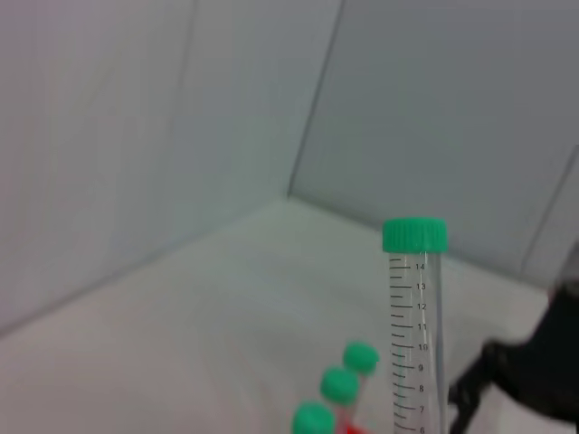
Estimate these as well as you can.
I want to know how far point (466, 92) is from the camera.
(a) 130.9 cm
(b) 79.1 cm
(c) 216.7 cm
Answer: (b) 79.1 cm
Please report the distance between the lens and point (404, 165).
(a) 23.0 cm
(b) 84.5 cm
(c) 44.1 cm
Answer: (b) 84.5 cm
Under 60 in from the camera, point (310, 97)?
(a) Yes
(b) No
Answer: (a) Yes
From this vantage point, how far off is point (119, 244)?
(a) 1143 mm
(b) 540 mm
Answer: (b) 540 mm
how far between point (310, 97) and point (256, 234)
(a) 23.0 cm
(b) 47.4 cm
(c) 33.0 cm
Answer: (a) 23.0 cm
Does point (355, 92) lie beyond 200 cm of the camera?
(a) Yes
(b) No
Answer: (b) No
